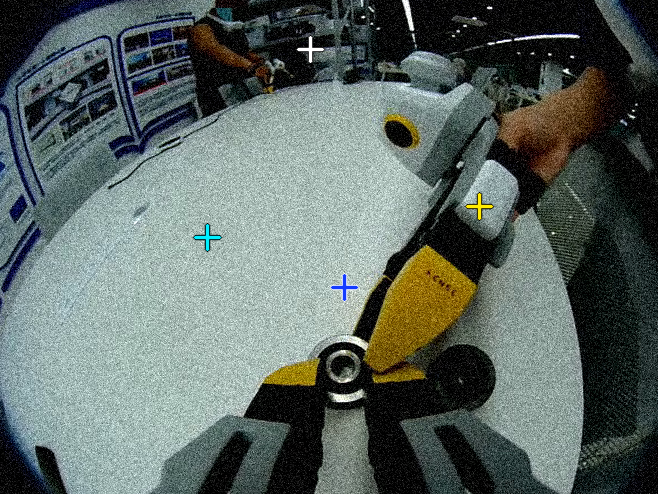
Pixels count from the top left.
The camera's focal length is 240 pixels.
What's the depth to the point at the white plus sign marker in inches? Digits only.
93.5
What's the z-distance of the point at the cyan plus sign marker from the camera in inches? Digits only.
9.7
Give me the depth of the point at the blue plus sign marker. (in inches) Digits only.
7.2
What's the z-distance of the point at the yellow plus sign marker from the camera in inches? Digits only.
3.3
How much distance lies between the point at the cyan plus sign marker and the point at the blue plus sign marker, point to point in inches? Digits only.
6.6
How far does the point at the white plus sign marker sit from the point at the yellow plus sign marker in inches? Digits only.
137.0
